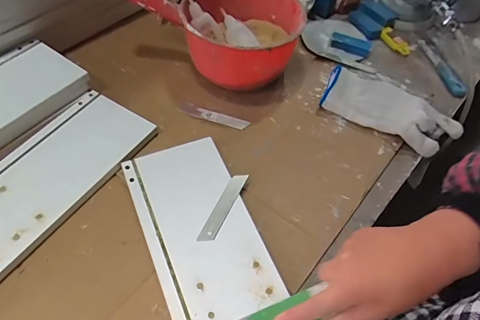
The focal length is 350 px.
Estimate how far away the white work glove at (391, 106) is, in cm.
49.9
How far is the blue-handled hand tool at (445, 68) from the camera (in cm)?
57.1
